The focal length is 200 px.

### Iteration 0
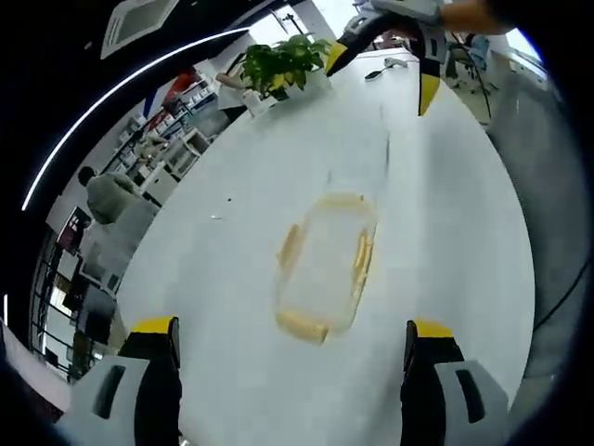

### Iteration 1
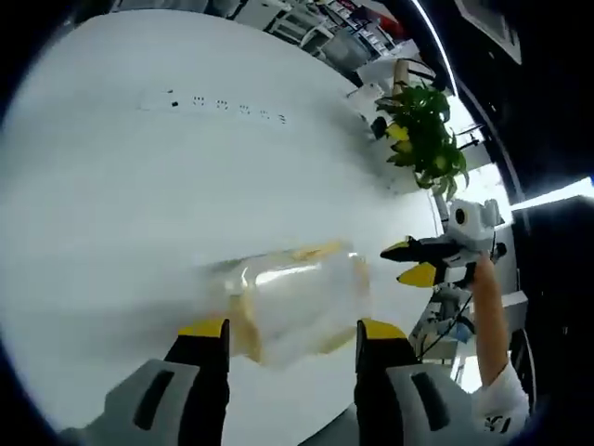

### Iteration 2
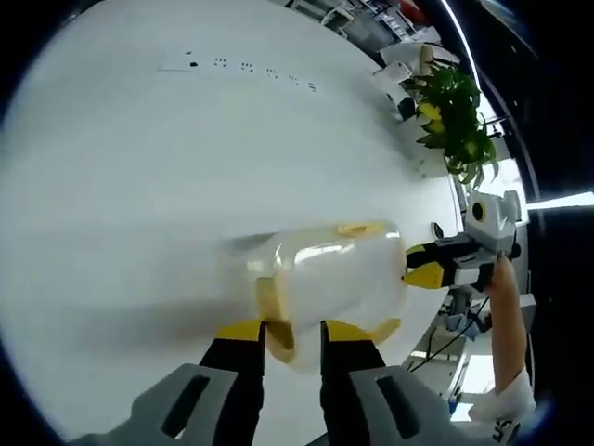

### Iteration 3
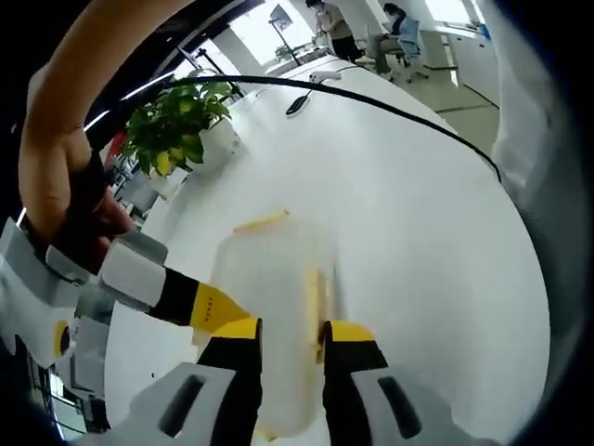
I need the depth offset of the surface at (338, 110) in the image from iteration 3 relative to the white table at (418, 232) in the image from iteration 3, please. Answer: 21.8 cm
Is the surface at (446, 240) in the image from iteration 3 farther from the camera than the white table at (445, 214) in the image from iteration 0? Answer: no
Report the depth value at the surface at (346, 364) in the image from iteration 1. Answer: 28.6 cm
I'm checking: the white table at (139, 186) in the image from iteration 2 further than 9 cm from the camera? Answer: yes
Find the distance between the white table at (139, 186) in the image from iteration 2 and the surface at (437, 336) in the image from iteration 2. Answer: 357.1 cm
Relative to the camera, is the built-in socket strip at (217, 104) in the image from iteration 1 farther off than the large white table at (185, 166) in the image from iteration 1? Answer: yes
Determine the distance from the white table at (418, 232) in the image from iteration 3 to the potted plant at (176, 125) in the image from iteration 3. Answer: 53.6 cm
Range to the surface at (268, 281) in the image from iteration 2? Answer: 10.4 cm
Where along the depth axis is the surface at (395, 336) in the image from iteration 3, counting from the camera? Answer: 13.4 cm
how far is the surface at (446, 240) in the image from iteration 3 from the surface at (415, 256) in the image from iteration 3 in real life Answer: 3.9 cm
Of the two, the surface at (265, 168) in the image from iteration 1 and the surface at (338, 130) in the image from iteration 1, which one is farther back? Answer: the surface at (338, 130) in the image from iteration 1
